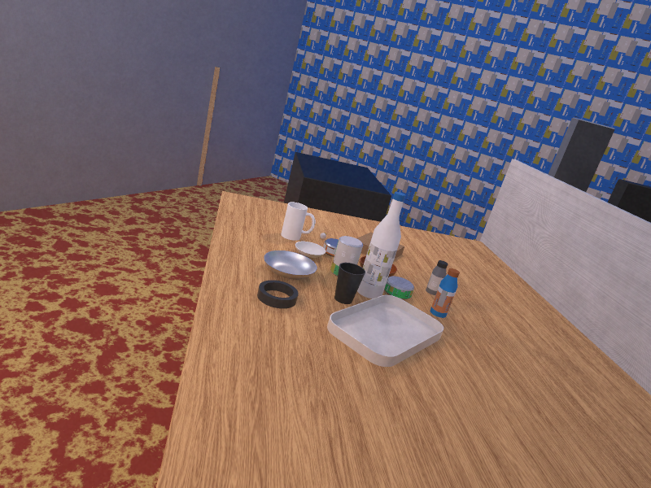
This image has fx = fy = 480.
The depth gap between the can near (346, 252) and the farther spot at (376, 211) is 1.3 m.
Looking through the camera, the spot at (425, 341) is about 1.1 m away.
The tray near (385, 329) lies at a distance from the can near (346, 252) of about 0.3 m.
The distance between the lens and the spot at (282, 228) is 1.6 m.
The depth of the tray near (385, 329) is 1.2 m.
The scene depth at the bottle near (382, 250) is 1.3 m.
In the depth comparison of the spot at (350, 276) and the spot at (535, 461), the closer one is the spot at (535, 461).
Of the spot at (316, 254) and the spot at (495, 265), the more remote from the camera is the spot at (495, 265).
